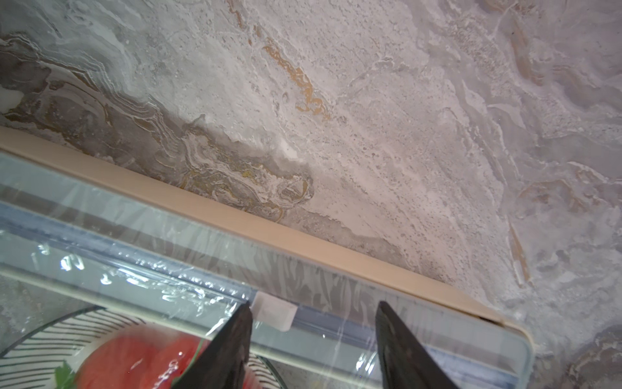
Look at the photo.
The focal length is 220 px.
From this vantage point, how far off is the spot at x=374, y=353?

approximately 11 centimeters

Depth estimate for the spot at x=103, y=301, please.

approximately 10 centimeters

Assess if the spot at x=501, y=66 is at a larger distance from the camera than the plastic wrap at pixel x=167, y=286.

yes

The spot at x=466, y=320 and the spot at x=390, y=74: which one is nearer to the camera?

the spot at x=466, y=320

